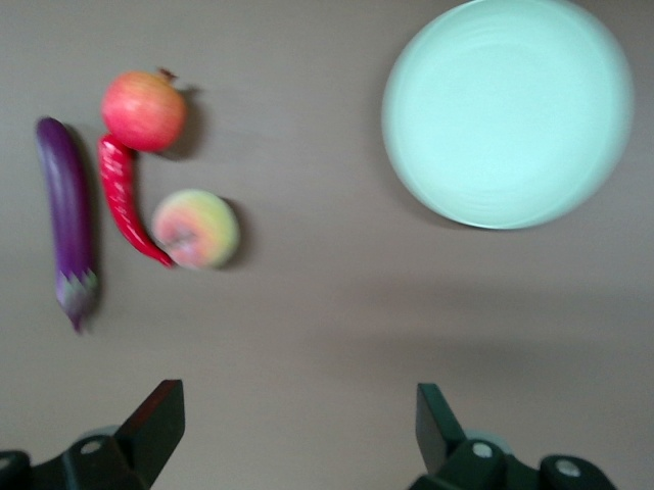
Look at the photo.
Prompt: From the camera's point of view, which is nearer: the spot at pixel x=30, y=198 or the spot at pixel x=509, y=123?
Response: The spot at pixel x=509, y=123

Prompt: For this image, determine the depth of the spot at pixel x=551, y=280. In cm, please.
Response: 43 cm

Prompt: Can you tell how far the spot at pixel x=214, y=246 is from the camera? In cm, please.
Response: 40 cm

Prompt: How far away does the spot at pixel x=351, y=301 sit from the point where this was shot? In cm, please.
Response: 45 cm

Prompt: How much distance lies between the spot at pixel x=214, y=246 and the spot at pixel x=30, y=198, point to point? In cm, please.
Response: 26 cm

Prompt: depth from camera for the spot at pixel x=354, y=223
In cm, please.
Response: 44 cm

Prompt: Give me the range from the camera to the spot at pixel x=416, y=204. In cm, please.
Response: 43 cm

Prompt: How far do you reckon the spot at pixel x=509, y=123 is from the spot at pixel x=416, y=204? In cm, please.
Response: 13 cm

